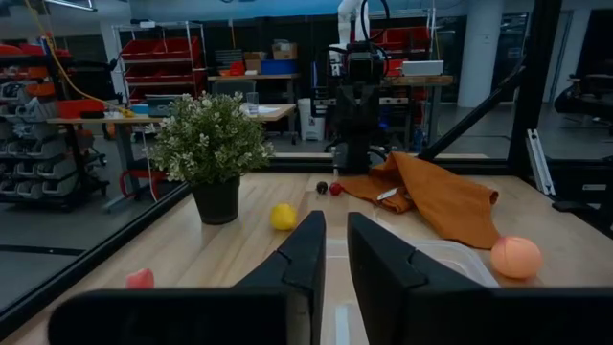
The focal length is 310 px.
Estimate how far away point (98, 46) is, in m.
5.146
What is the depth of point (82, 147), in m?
2.925
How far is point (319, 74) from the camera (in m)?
5.111
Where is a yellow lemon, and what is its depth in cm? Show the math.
Position in the image: (283, 215)
Edges: (283, 203), (283, 230)
Span in pixels = 230 − 203 = 27 px
True span ≈ 4.4 cm
Distance = focal length × true span ÷ span in pixels = 310 × 4.4 ÷ 27 = 50.5 cm
